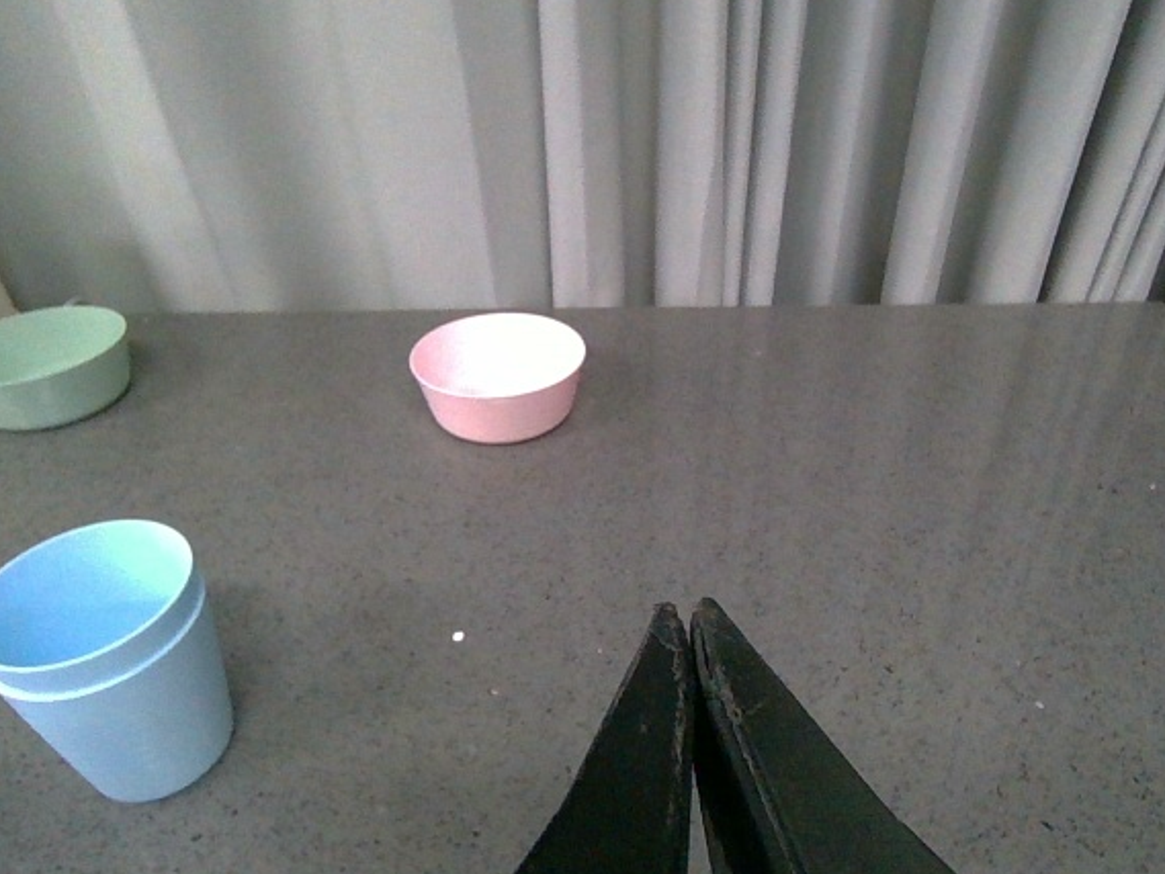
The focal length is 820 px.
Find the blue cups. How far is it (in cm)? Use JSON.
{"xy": [105, 656], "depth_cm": 28.0}
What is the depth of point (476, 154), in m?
0.64
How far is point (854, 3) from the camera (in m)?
0.60
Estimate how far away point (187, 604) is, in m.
0.31
